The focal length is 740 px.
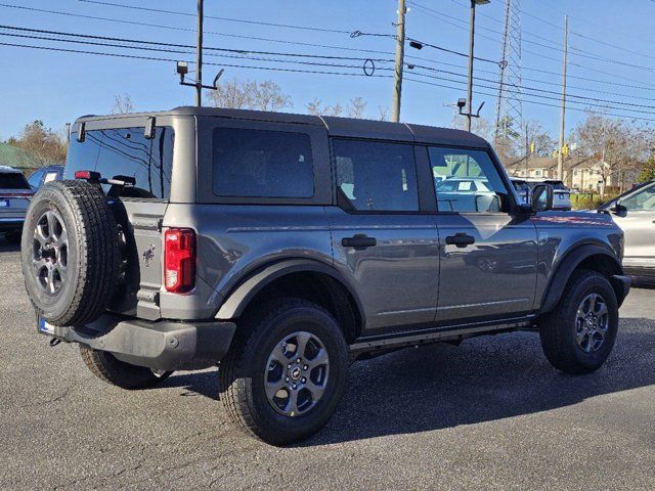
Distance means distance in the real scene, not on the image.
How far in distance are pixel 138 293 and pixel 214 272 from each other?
475 mm

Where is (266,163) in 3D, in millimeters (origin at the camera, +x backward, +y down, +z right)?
(-4480, -497, -367)

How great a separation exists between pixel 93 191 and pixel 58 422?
1.56 meters

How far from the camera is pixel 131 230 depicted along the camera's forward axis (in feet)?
13.8

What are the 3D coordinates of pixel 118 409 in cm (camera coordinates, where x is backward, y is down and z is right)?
(-500, 111, -141)

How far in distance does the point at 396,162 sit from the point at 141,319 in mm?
2055

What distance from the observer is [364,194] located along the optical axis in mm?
4914

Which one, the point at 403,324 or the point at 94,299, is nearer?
the point at 94,299

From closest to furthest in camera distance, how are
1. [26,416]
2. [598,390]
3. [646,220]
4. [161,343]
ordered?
[161,343]
[26,416]
[598,390]
[646,220]

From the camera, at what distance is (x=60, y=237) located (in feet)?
13.8

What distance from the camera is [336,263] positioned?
4.57 metres

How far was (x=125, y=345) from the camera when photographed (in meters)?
4.19

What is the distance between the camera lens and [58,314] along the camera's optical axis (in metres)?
4.20

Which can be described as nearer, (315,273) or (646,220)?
(315,273)

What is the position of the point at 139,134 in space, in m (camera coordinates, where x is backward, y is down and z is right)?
(-4.49, -0.67, -1.14)

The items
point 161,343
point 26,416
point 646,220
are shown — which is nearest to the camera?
point 161,343

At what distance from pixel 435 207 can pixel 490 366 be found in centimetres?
193

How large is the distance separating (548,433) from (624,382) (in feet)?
5.45

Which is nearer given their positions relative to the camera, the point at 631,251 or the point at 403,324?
the point at 403,324

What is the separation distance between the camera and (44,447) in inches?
168

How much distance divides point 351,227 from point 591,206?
46047mm

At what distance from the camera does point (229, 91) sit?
44.2 meters

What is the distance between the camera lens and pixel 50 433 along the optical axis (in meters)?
4.51
